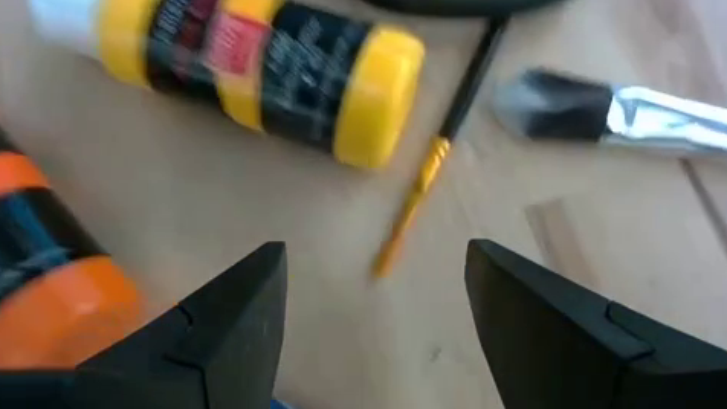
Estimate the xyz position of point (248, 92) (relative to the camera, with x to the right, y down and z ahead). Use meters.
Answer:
(-0.027, -0.026, 0.113)

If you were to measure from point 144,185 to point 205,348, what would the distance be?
3.44 inches

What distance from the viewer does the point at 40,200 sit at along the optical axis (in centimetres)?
11.4

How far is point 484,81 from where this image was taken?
0.139 m

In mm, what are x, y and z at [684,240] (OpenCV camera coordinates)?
(81, 9, 130)

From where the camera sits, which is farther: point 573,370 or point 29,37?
point 29,37

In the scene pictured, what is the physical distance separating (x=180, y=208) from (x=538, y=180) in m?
0.096

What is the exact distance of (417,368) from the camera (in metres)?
0.126

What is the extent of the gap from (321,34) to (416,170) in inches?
1.77

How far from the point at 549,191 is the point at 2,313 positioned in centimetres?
12.9

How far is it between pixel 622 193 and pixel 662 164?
13 millimetres

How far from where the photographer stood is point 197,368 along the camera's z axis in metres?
0.059

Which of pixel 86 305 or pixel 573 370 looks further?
pixel 86 305

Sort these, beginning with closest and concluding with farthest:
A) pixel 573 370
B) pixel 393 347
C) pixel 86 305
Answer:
pixel 573 370 < pixel 86 305 < pixel 393 347

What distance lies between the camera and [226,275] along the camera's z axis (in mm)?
87

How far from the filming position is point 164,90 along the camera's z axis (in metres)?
0.122

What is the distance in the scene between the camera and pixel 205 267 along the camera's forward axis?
0.433ft

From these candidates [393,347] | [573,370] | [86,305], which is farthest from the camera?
[393,347]

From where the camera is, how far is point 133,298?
0.117 metres

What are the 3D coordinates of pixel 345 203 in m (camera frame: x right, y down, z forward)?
(-0.005, 0.000, 0.134)

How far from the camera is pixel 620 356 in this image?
0.214ft

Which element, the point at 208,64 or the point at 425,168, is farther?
the point at 425,168

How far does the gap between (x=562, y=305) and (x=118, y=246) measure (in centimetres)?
11.2
